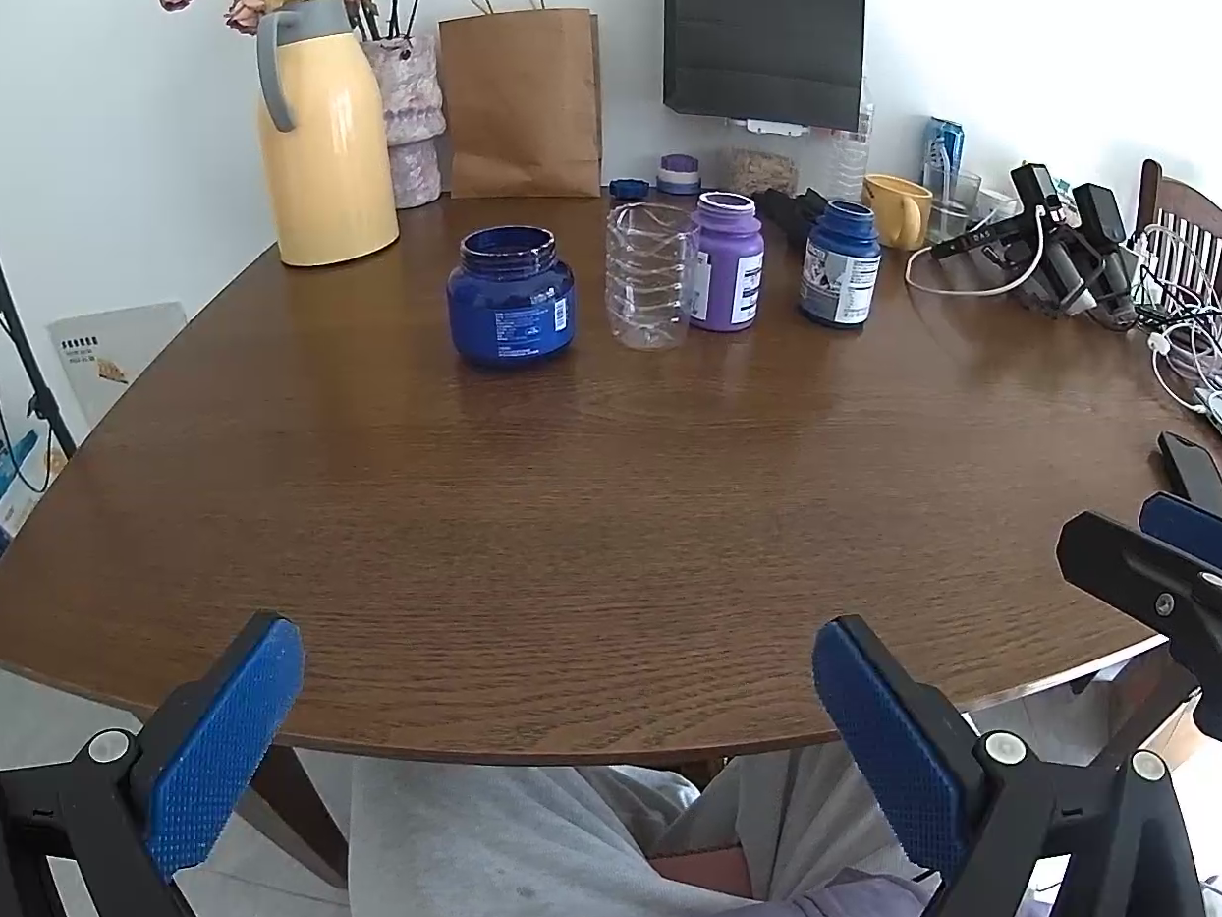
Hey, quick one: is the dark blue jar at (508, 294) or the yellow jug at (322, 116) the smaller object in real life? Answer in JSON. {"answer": "dark blue jar"}
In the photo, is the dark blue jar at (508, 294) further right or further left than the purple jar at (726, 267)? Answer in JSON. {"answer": "left"}
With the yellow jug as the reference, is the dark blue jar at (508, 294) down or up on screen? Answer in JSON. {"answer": "down"}
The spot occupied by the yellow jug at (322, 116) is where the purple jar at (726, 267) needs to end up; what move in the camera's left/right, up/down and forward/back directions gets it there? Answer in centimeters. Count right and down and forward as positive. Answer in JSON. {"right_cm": -35.3, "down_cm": -19.4, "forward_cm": 8.6}
